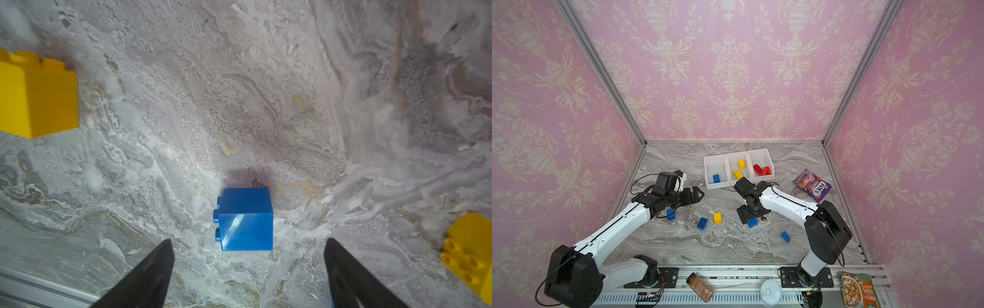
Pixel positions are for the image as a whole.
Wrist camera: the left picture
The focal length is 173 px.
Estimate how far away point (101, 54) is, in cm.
11.9
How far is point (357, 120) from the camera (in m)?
0.130
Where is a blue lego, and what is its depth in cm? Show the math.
Pixel: (246, 220)
Edge pixels: (213, 219), (273, 218)
Apparent size = √((273 − 213)² + (219 − 218)²) = 60 px
Real size ≈ 4.3 cm
Depth = focal length × real size / apparent size = 173 × 4.3 / 60 = 12.4 cm
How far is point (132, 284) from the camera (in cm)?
6.5
